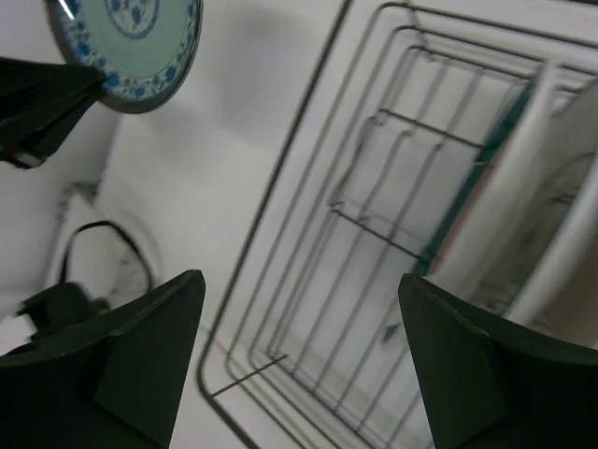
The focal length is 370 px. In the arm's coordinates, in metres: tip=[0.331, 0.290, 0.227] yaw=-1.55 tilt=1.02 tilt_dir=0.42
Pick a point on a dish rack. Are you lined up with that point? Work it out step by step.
Dish rack: at (349, 210)
Spot straight below the gripper: (432, 260)
Offset right in the picture ~ -0.087 m
Offset up in the picture ~ 0.052 m
Picture right, in the arm's axes = (cos(yaw), sin(yaw)) = (cos(-1.55), sin(-1.55)) = (0.021, -1.000)
Picture up, in the arm's axes = (-sin(yaw), cos(yaw)) = (1.000, 0.021)
Move = offset right * picture right + offset up * picture up = -0.087 * (0.021, -1.000) + 0.052 * (1.000, 0.021) = (0.050, 0.088) m
New position = tip + move = (0.331, 0.290) + (0.050, 0.088) = (0.381, 0.378) m
Distance to move = sqrt(0.050**2 + 0.088**2) = 0.101 m
Lined up (within 0.02 m)? 0.101 >= 0.02, so no
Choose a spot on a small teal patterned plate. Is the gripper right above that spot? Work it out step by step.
Small teal patterned plate: at (140, 41)
Spot straight below the gripper: (432, 260)
Offset right in the picture ~ -0.143 m
Offset up in the picture ~ 0.156 m
Picture right, in the arm's axes = (cos(yaw), sin(yaw)) = (cos(-1.55), sin(-1.55)) = (0.021, -1.000)
Picture up, in the arm's axes = (-sin(yaw), cos(yaw)) = (1.000, 0.021)
Move = offset right * picture right + offset up * picture up = -0.143 * (0.021, -1.000) + 0.156 * (1.000, 0.021) = (0.153, 0.146) m
New position = tip + move = (0.331, 0.290) + (0.153, 0.146) = (0.484, 0.436) m
Distance to move = sqrt(0.153**2 + 0.146**2) = 0.211 m
Lined up (within 0.02 m)? 0.211 >= 0.02, so no
